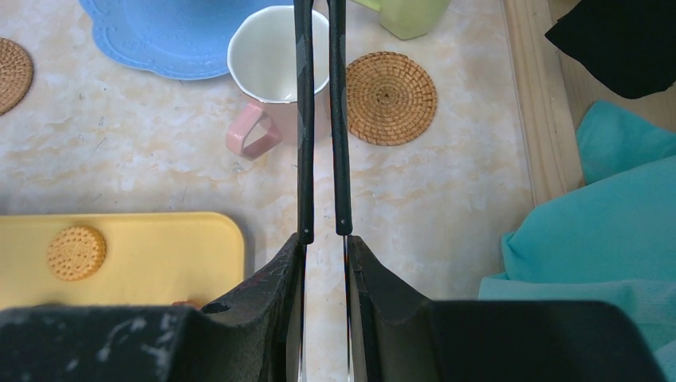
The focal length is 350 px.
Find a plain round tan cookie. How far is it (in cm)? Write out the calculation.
Position in the image: (76, 251)
Edge pixels: (47, 253), (104, 253)
Span in pixels = 104 − 47 = 57 px
Real span ≈ 5.0 cm
Depth = focal length × real span / span in pixels = 350 × 5.0 / 57 = 30.7 cm
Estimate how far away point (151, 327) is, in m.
0.032
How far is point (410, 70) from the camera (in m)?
0.367
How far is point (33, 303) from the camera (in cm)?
30.5
